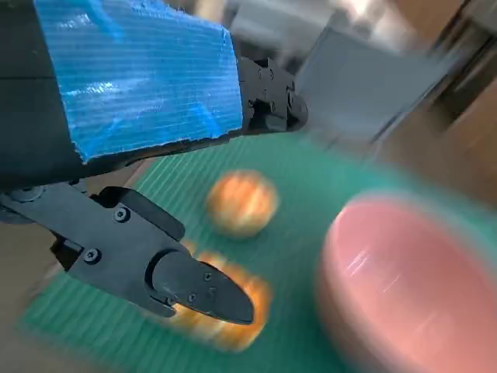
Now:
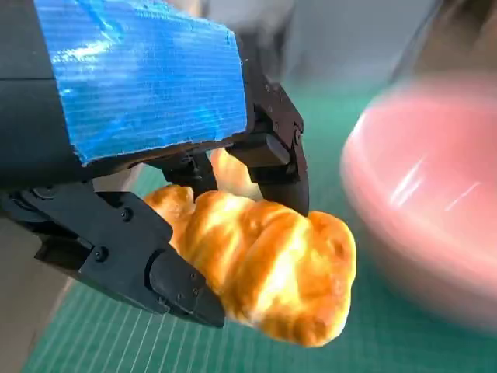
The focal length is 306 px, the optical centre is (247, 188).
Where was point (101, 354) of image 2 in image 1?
[105, 301]
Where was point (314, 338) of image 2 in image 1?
moved
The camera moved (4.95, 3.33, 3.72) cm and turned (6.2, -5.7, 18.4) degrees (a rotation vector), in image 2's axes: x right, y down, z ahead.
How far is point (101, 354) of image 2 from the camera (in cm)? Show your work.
Match in image 1: (105, 301)
Lens distortion: small
With the camera's turn undone = (105, 301) rotated by (-6.2, 5.7, -18.4) degrees = (182, 371)
Disparity in x = 182 - 101 = 81 px
Pixels from centre = 182 - 247 = -65 px
Depth = (focal length * move right - pixels from centre * move ahead) / disparity = (306 * 4.95 - (-65) * 3.72) / 81 = (1514.7 - (-241.8)) / 81 = 1756.5 / 81 = 21.7 cm
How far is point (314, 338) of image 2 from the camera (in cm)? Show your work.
Match in image 1: it moved, so can't triangulate
Depth by eye ~ 10.4 cm
